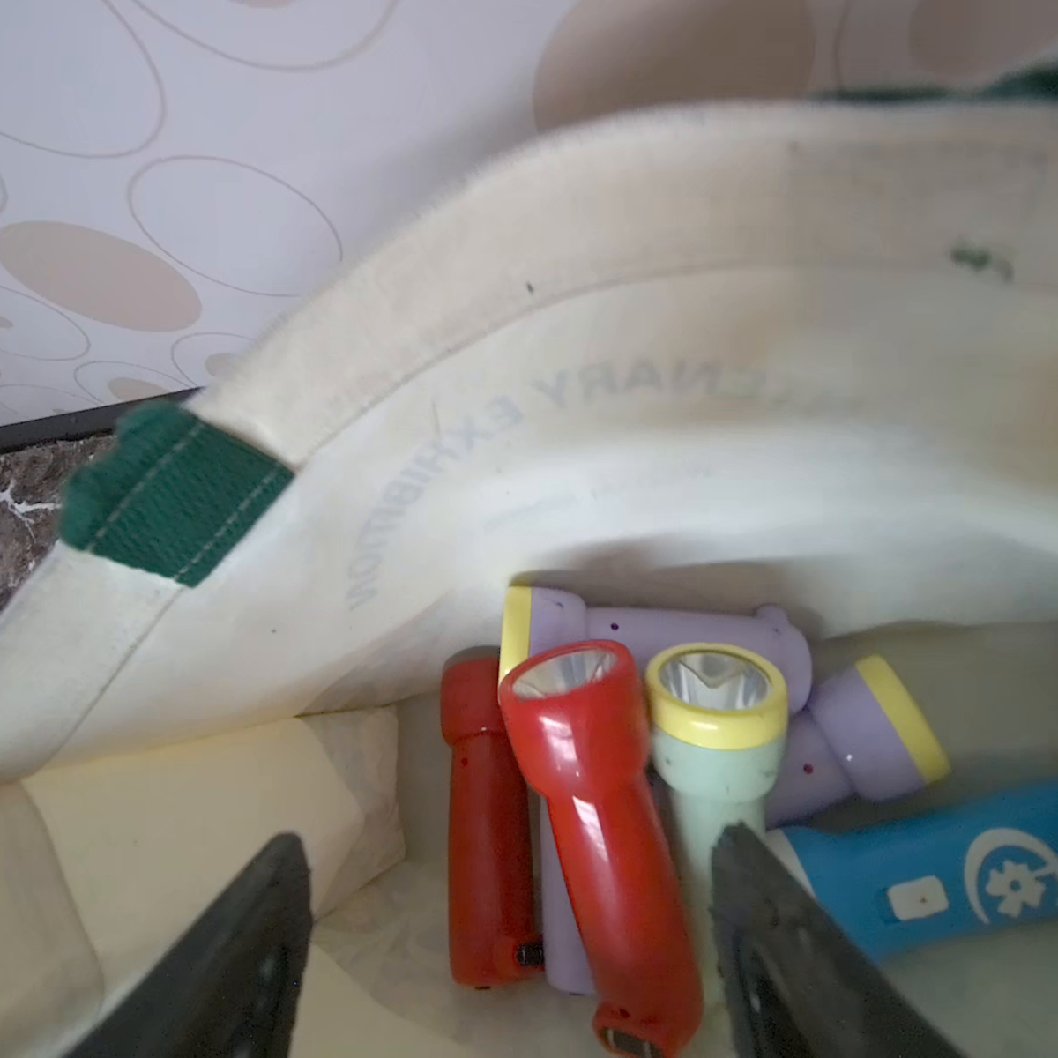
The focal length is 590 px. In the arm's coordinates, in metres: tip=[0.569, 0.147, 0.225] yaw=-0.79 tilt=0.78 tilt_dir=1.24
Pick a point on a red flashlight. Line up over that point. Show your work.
Red flashlight: pixel (590, 795)
Spot straight below the gripper: (635, 772)
Error right in the picture ≈ -0.013 m
Error up in the picture ≈ -0.006 m
Picture right, in the arm's axes = (cos(yaw), sin(yaw)) = (cos(-0.79), sin(-0.79)) = (0.704, -0.710)
Picture up, in the arm's axes = (-sin(yaw), cos(yaw)) = (0.710, 0.704)
Move = error right · picture right + error up · picture up = -0.013 · (0.704, -0.710) + (-0.006) · (0.710, 0.704) = (-0.013, 0.005) m
Target = tip + move = (0.569, 0.147) + (-0.013, 0.005) = (0.556, 0.152) m
Length of the move = √((-0.013)² + 0.005²) = 0.014 m
Lined up before the move (within 0.02 m)? 0.014 < 0.02, so yes
